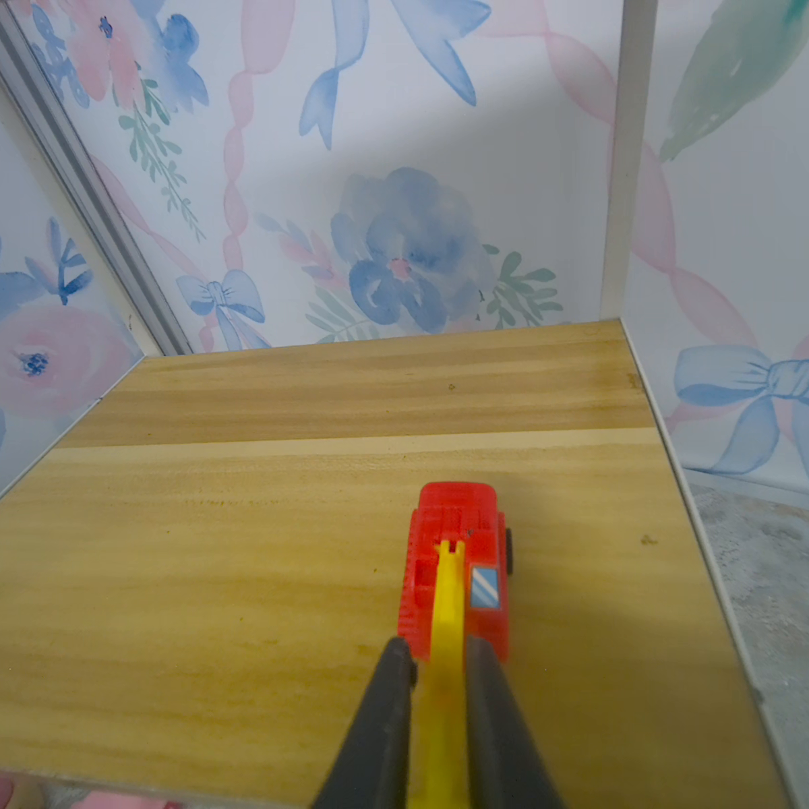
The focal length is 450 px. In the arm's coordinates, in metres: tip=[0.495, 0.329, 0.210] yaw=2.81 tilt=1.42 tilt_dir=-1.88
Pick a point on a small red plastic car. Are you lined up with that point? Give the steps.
Small red plastic car: at (456, 515)
Spot straight below the gripper: (432, 662)
Error right in the picture: about 0.007 m
Error up in the picture: about 0.039 m
Picture right, in the arm's axes = (cos(yaw), sin(yaw)) = (cos(2.81), sin(2.81)) = (-0.946, 0.326)
Picture up, in the arm's axes = (-sin(yaw), cos(yaw)) = (-0.326, -0.946)
Move = error right * picture right + error up * picture up = 0.007 * (-0.946, 0.326) + 0.039 * (-0.326, -0.946) = (-0.019, -0.035) m
Target = tip + move = (0.495, 0.329) + (-0.019, -0.035) = (0.476, 0.294) m
Distance to move = sqrt((-0.019)^2 + (-0.035)^2) = 0.040 m
Lined up (within 0.02 m)? 0.040 >= 0.02, so no
